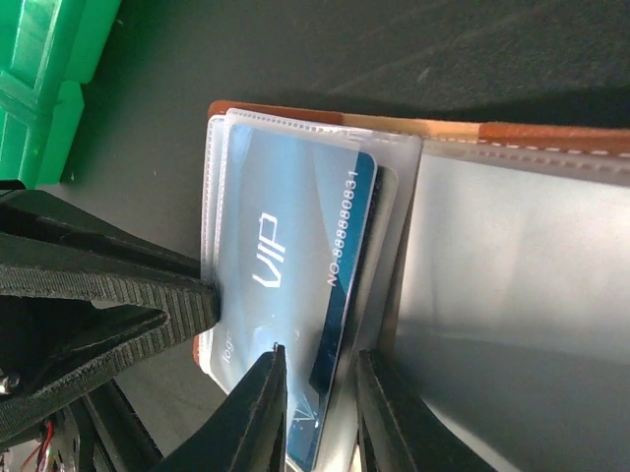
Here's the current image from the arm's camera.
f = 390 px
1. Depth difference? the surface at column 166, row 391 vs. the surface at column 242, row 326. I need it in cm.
The surface at column 166, row 391 is farther by 7.1 centimeters.
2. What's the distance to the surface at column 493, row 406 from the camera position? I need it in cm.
Roughly 7.7 centimeters from the viewpoint.
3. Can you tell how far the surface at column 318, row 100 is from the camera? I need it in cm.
I'd say 11.1 centimeters.
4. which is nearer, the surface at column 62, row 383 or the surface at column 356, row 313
The nearer one is the surface at column 356, row 313.
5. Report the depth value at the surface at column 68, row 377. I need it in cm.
Roughly 11.9 centimeters from the viewpoint.
